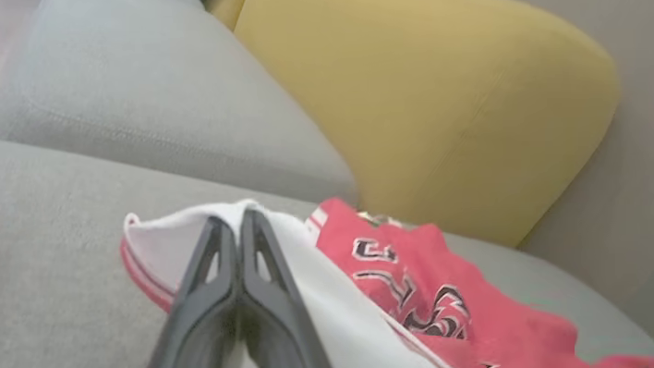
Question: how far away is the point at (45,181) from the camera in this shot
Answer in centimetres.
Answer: 30.9 cm.

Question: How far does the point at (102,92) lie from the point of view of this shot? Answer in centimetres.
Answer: 55.0 cm.

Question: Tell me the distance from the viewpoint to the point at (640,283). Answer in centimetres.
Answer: 77.4 cm.

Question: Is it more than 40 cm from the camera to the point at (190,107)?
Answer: Yes.

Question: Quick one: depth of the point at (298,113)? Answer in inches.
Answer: 35.3 in.

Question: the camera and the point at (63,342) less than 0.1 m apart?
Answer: No.

